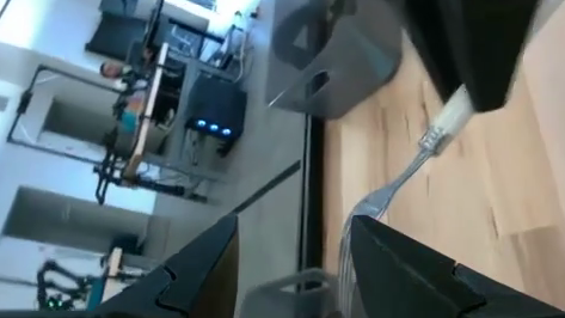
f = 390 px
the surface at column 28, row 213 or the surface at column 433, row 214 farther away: the surface at column 28, row 213
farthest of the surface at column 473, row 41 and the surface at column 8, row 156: the surface at column 8, row 156
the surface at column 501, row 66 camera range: 0.14 m
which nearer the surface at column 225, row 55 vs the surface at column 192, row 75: the surface at column 192, row 75
